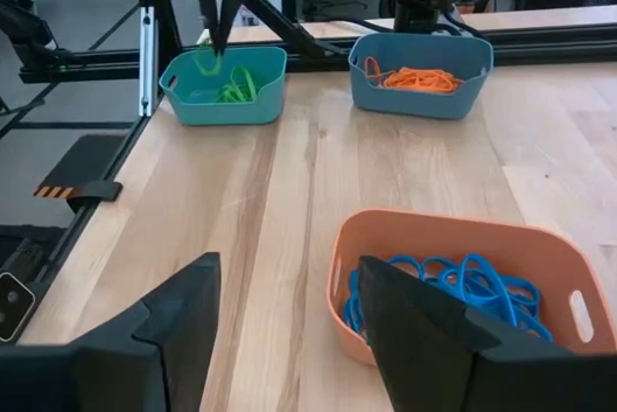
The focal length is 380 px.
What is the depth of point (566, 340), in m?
0.235
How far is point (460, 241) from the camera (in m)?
0.276
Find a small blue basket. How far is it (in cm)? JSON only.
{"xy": [458, 55], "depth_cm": 45.8}
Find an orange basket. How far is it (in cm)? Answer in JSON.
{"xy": [528, 253], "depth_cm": 26.2}
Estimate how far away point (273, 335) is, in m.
0.286
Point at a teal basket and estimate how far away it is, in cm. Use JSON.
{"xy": [191, 89], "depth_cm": 53.7}
